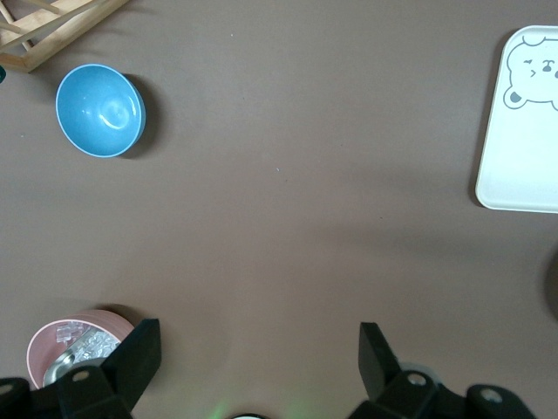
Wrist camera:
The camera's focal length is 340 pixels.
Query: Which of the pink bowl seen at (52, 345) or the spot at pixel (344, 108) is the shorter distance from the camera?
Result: spot at pixel (344, 108)
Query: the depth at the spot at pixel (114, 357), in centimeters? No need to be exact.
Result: 12
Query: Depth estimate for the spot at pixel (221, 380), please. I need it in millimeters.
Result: 660
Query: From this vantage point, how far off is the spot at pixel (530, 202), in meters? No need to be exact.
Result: 0.54
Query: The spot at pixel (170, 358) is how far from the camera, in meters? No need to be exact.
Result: 0.66
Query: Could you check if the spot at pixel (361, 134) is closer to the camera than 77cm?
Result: Yes
